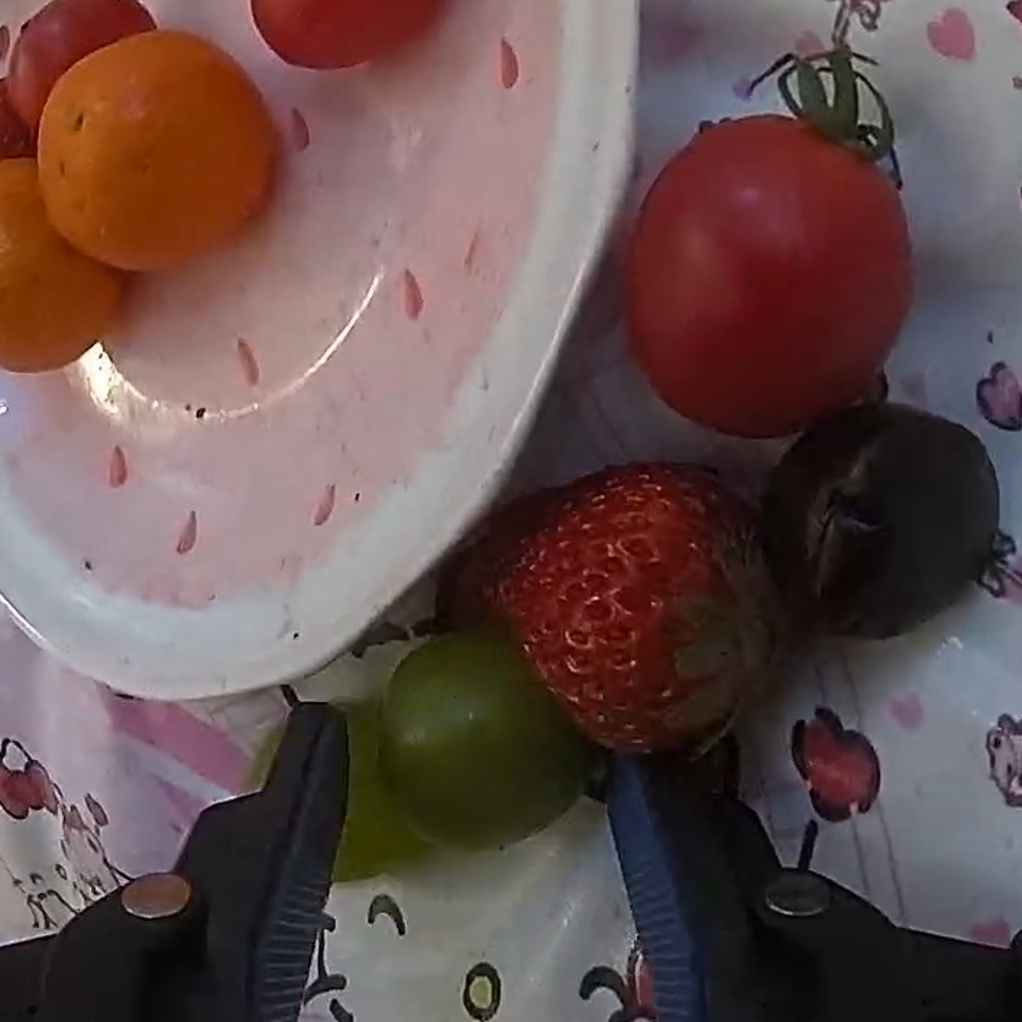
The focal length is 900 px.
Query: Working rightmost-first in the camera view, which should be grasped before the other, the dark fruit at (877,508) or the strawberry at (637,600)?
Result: the dark fruit
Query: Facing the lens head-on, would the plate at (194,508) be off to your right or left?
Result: right
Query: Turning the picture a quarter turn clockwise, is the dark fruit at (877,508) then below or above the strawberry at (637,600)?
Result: below
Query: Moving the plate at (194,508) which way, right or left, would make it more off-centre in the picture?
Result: left
